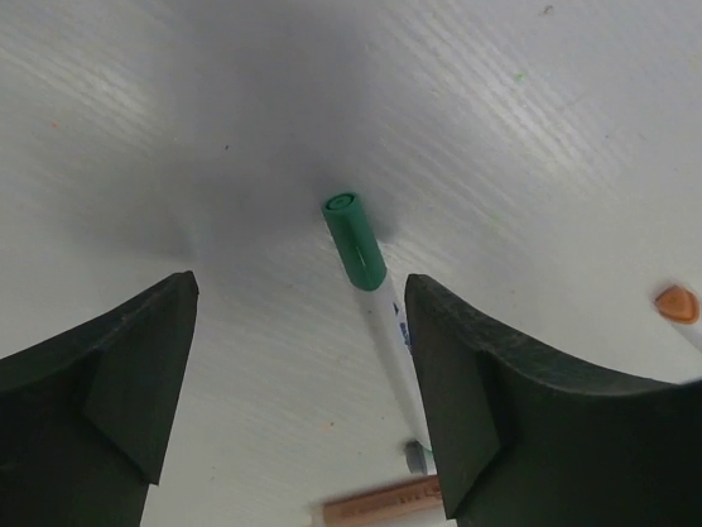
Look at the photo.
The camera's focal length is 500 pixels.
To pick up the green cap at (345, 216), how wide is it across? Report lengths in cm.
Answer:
That'd be about 1.2 cm.
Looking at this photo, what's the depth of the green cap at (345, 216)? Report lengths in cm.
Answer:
Looks like 14.8 cm.
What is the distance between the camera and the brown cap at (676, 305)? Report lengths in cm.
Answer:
About 17.6 cm.
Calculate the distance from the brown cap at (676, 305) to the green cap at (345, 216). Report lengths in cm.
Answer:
Roughly 12.8 cm in a straight line.
